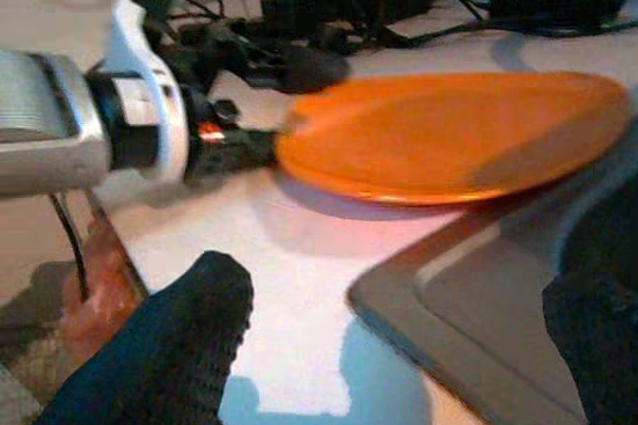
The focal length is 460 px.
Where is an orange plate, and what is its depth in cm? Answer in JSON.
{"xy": [341, 140], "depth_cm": 33.5}
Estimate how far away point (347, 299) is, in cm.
21.2
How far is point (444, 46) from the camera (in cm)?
52.5
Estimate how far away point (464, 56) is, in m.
0.49
